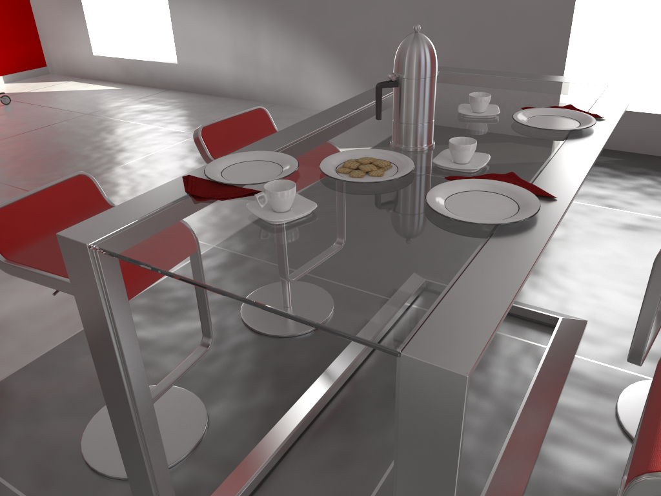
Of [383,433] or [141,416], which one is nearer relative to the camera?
[141,416]

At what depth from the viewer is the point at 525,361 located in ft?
7.27

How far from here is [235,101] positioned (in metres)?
5.91

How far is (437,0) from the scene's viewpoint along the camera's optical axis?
450cm

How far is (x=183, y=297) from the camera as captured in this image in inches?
106

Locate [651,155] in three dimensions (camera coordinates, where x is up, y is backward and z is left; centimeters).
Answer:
(67, -416, -233)

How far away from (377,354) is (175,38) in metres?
5.00

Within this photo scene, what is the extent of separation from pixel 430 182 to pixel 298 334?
1327mm

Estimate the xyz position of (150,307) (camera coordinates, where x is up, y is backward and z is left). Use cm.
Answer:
(-27, -263, 83)

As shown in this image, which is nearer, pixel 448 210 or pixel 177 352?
pixel 448 210

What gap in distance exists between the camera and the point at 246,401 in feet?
6.82

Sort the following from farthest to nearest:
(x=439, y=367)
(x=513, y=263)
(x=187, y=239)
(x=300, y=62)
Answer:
(x=300, y=62), (x=187, y=239), (x=513, y=263), (x=439, y=367)

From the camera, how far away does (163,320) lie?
8.32ft

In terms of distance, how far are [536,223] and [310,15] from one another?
181 inches

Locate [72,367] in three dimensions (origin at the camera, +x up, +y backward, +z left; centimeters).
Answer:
(-48, -227, 102)

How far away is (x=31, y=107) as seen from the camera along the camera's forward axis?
596 centimetres

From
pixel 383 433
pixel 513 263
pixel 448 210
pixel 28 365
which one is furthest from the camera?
pixel 28 365

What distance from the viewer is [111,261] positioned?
1.07 metres

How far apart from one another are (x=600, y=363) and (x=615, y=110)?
1017 millimetres

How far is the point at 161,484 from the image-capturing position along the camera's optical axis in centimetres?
135

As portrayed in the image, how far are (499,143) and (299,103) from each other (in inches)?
173

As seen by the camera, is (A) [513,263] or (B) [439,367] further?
(A) [513,263]

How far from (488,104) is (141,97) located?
5.27 m
